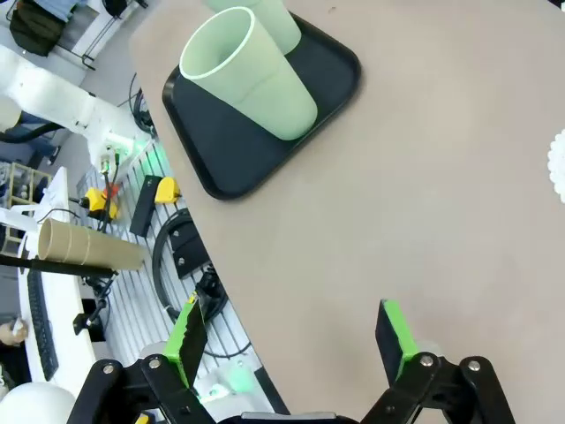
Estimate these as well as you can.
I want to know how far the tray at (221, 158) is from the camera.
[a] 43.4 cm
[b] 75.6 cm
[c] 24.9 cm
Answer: [a] 43.4 cm
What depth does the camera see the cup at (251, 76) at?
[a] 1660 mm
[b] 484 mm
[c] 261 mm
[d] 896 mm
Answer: [c] 261 mm
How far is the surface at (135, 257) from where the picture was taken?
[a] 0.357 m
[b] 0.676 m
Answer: [b] 0.676 m
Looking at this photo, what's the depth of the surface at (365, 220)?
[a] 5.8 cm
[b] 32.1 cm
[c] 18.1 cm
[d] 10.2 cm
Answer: [b] 32.1 cm
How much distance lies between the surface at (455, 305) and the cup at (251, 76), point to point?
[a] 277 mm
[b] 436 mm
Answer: [a] 277 mm
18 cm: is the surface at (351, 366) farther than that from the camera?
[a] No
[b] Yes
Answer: [b] Yes
